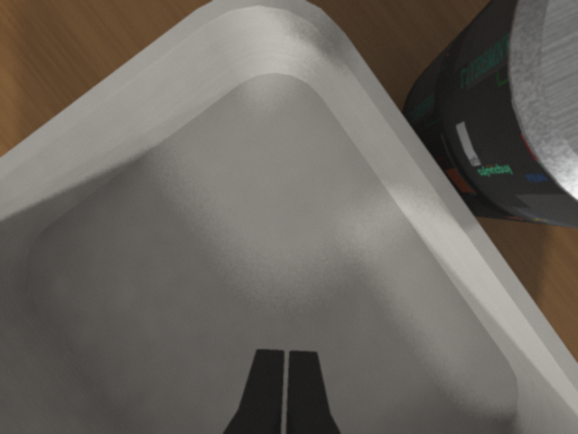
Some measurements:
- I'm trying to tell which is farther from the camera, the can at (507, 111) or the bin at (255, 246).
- The bin
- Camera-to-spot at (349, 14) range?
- 19.2 cm
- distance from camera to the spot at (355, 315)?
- 19.5 cm
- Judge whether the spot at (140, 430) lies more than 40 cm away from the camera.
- No
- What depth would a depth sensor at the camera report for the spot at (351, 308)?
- 19.5 cm
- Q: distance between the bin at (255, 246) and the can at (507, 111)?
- 12.5 cm
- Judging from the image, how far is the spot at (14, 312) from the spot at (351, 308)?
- 14.4 cm
